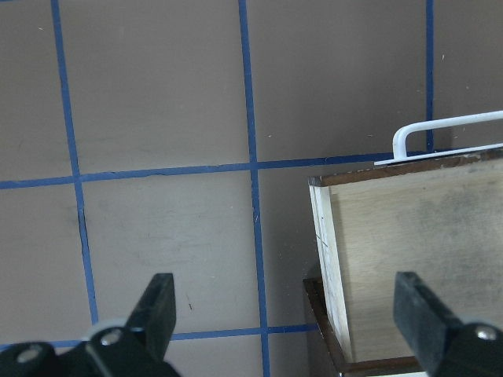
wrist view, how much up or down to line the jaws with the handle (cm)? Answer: 6.2 up
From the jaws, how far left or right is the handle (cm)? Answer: 18.4 right
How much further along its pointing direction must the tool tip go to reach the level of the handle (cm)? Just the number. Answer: 21.2
